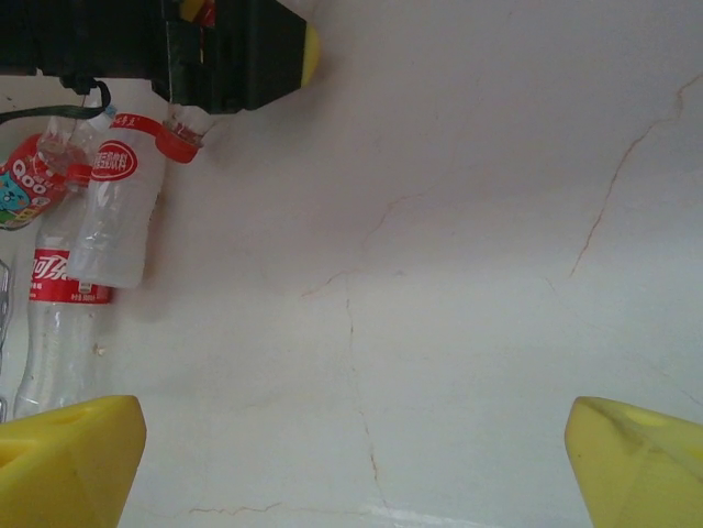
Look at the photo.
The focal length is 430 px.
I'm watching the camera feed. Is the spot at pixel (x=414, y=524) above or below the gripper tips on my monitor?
below
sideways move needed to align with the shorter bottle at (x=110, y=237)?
left 190 mm
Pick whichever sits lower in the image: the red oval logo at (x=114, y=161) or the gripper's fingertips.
the gripper's fingertips
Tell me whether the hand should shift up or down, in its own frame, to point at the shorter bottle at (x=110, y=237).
down
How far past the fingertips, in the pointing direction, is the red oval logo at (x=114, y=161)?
~273 mm
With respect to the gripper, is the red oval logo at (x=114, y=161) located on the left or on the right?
left
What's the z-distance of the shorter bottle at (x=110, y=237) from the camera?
~334 mm
